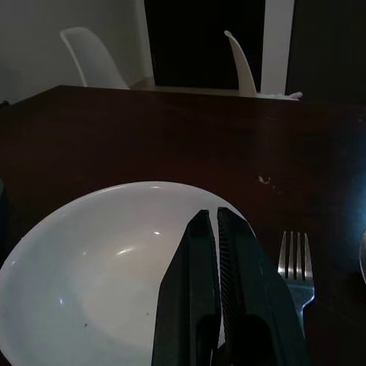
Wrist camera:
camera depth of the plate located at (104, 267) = 9.8 in.
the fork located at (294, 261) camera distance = 9.6 in.
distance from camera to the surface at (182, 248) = 3.3 in.
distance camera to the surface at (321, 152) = 16.1 in.
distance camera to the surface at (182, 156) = 16.9 in.
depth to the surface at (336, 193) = 12.9 in.
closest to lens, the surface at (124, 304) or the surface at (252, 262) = The surface at (252, 262).
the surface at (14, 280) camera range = 8.0 in.
